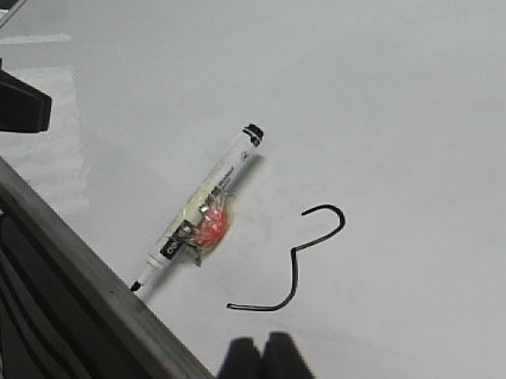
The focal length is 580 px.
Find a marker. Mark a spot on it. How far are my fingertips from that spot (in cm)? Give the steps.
Where the fingertips would meet: pixel (268, 378), depth ≈ 11.7 cm
Marker: pixel (248, 140), depth ≈ 39.6 cm
Forward = object depth − fingertip depth = 39.6 − 11.7 = 27.9 cm
Right of the fingertips ≈ -1.2 cm
Down from the fingertips ≈ -8.6 cm
Total distance = √(forward² + right² + down²) = √(27.9² + (-1.2)² + (-8.6)²) = 29.2 cm
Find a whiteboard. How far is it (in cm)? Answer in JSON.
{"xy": [446, 95], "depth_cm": 36.4}
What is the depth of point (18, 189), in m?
0.576
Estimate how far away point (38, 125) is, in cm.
33.3
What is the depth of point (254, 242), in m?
0.379
